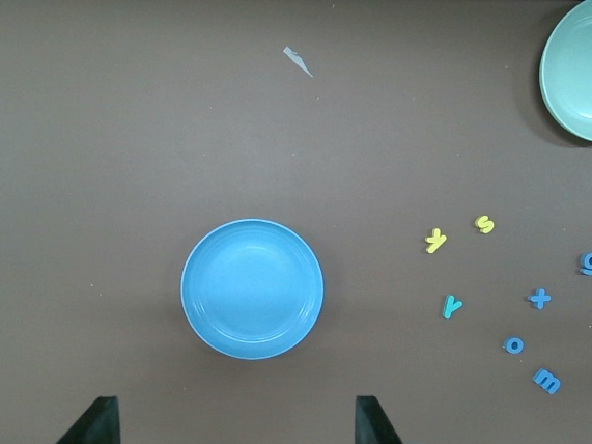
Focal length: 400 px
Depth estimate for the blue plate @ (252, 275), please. The blue plate @ (252, 275) sits about 57.2 cm away.
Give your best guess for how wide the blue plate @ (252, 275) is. I'd estimate 19.5 cm.
